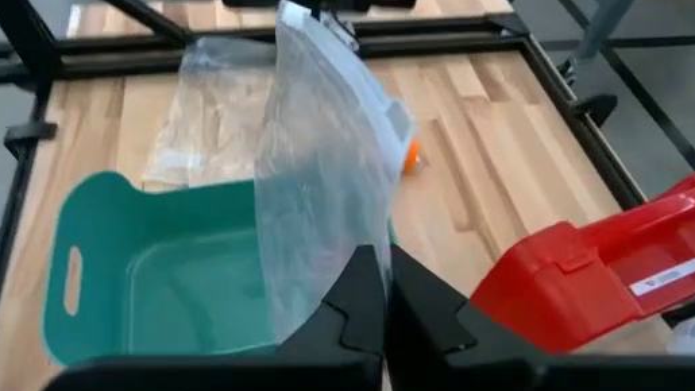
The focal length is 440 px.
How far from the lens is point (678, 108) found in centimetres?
180.9

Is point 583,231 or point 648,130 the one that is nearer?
point 583,231

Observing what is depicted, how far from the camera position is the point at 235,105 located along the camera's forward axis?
587 mm

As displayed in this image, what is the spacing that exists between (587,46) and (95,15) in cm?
168.4

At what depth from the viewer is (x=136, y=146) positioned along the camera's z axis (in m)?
0.552

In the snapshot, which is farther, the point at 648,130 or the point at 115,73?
the point at 648,130

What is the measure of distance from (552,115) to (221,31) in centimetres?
50.8

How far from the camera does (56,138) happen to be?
551mm

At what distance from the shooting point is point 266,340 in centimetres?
42.3

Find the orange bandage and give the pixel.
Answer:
[410,158]

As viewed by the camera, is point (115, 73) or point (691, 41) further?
point (691, 41)

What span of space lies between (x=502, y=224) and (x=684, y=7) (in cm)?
251.3

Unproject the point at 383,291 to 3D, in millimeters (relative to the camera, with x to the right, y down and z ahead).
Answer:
(7, 17, 79)

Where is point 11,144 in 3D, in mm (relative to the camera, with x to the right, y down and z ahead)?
(-429, -65, 542)

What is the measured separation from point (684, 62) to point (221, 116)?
7.411 ft

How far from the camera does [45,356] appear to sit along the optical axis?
403 mm

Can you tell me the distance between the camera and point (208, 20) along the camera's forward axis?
700 mm

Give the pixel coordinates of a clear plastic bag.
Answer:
(312, 158)

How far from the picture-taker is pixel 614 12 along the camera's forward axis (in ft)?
5.042
